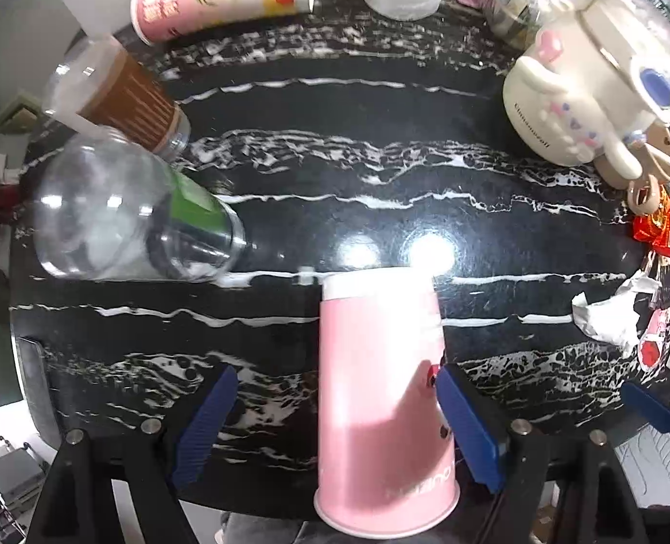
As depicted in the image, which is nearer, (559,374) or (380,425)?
(380,425)

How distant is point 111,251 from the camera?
8.3 centimetres

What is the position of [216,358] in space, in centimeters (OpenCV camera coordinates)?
(-8.9, 6.4, 20.2)

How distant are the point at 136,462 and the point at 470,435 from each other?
10.0cm

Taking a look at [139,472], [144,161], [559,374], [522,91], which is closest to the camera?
[139,472]

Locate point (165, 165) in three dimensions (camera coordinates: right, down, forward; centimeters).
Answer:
(-7.4, -4.7, 10.9)

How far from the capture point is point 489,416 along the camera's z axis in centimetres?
7.6

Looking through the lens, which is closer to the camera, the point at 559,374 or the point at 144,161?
the point at 144,161

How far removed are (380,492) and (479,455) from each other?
0.074 meters

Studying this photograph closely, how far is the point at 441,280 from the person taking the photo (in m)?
0.199

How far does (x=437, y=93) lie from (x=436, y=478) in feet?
0.889

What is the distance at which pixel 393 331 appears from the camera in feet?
0.442

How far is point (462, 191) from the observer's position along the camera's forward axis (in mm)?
200

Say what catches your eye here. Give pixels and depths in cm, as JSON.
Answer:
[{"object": "tall pink paper cup", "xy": [382, 406], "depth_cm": 12.7}, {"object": "black marbled table", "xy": [343, 188], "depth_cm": 20.4}]

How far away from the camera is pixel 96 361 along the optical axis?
207 mm

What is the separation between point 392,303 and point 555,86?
162 millimetres

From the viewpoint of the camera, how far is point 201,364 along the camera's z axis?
20.3 centimetres

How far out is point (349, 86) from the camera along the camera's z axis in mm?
207
